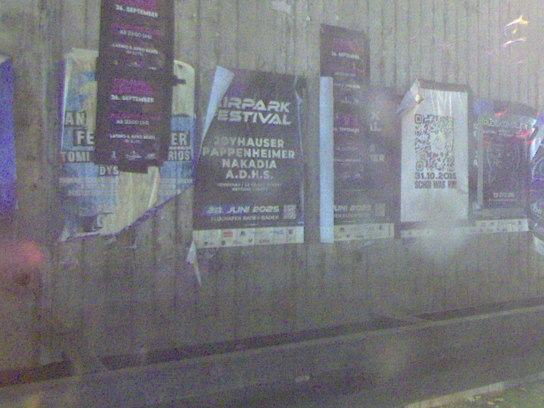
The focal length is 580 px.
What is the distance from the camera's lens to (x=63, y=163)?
8.15ft

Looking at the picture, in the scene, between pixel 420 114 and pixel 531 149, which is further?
pixel 531 149

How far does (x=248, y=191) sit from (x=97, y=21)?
1.00 m

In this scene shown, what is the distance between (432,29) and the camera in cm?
340

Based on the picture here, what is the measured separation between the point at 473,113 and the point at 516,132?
0.42 metres

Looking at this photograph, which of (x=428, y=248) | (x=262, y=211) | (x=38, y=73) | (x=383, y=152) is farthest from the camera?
(x=428, y=248)

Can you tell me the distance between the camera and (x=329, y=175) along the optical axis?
10.1 ft

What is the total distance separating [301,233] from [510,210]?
165 centimetres

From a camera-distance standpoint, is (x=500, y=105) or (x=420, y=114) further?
(x=500, y=105)

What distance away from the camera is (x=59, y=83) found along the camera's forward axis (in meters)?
2.48

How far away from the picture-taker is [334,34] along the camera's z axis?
3.07m

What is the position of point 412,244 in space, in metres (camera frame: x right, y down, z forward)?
(0.84, 0.23, 3.39)

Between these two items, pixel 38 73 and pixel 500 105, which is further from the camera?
pixel 500 105

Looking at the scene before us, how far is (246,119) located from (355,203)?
0.78 metres

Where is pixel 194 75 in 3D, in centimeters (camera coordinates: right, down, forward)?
(-36, -58, 272)

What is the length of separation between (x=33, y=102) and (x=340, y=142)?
151cm

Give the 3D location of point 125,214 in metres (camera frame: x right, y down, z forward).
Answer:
(-0.64, 0.04, 2.60)

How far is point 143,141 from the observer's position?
2614 mm

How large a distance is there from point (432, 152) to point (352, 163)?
58 cm

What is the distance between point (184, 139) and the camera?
2702 millimetres

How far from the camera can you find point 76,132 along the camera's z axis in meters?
2.49

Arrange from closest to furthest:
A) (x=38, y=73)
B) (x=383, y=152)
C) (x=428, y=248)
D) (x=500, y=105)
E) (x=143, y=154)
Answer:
(x=38, y=73), (x=143, y=154), (x=383, y=152), (x=428, y=248), (x=500, y=105)

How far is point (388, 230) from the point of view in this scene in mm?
3336
